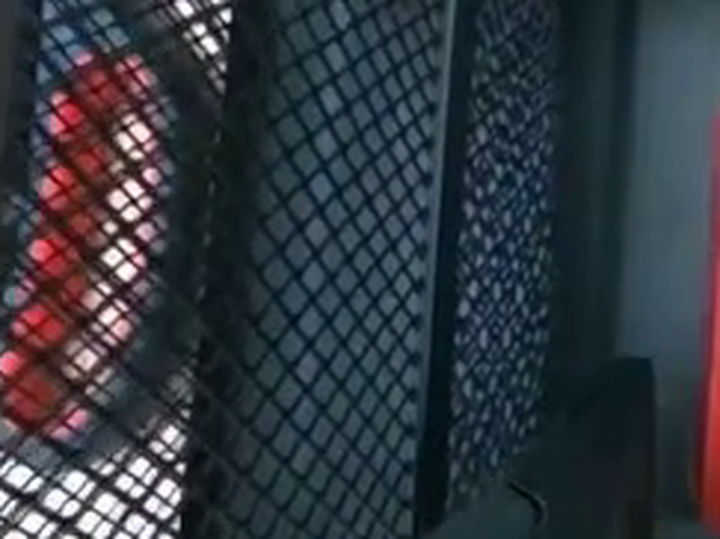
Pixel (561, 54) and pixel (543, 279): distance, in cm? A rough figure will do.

3

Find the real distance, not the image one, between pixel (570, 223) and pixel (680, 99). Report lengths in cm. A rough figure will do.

2

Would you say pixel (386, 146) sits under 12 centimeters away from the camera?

No

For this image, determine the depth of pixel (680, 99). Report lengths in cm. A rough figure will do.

13

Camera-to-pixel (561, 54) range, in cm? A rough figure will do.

13

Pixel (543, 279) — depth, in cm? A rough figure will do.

13

